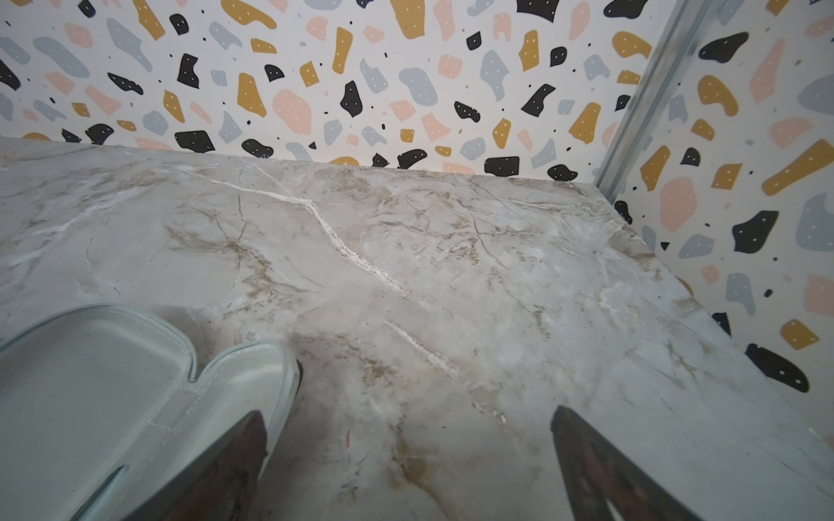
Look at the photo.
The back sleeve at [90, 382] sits 0.231 m from the gripper's fingertips.
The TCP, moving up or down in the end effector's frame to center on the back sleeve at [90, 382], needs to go 0.065 m down.
